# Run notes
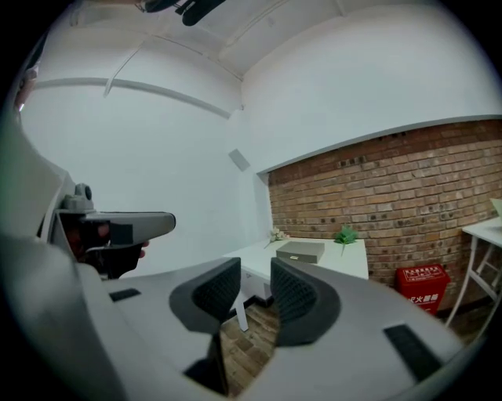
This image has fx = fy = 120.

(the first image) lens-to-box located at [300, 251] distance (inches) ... 22.6
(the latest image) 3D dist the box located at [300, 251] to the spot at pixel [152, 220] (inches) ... 25.2
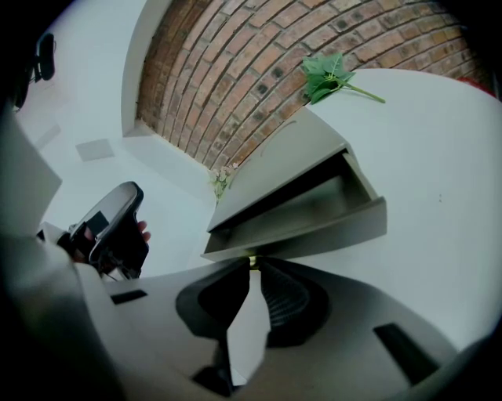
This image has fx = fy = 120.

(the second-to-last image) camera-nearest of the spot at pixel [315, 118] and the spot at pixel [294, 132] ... spot at pixel [315, 118]
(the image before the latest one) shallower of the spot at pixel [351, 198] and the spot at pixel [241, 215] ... spot at pixel [351, 198]
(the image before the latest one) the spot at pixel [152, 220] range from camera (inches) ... 4.0
